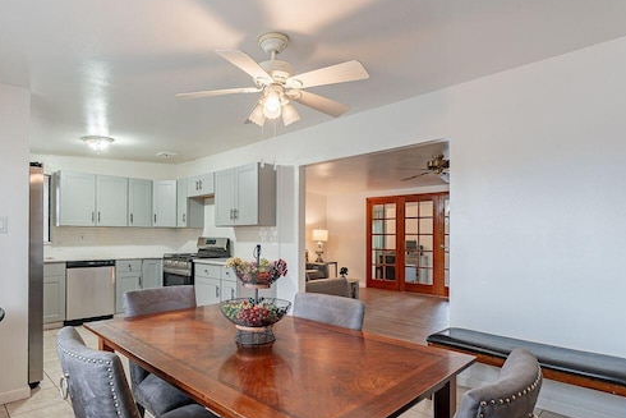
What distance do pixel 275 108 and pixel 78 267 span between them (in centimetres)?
406

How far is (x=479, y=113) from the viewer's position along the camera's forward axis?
3.08 m

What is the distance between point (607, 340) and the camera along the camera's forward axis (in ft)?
8.26

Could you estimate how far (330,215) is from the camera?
9791 millimetres

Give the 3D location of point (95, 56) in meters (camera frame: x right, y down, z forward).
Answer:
(-1.44, -1.00, 2.44)

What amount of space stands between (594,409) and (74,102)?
4605mm

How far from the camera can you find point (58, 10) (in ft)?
6.32

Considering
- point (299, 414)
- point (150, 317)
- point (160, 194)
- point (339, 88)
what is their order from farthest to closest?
point (160, 194), point (339, 88), point (150, 317), point (299, 414)

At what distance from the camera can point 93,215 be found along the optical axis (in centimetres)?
510

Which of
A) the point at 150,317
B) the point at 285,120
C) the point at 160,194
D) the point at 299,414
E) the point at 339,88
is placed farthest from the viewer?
the point at 160,194

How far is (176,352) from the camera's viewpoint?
1.47 meters

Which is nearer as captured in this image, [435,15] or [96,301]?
[435,15]

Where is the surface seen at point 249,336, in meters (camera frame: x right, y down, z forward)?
(-0.29, 0.58, 1.66)

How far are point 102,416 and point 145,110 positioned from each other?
10.2 ft

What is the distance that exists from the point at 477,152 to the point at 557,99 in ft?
1.91

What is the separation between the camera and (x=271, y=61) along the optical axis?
2049 millimetres

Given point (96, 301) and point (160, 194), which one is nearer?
point (96, 301)

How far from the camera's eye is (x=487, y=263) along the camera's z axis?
301cm

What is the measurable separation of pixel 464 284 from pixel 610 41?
5.96ft

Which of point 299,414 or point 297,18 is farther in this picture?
point 297,18

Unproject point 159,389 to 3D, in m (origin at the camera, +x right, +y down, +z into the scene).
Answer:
(-0.77, 0.90, 1.78)

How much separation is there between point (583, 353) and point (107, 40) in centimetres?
353

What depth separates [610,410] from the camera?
253 cm
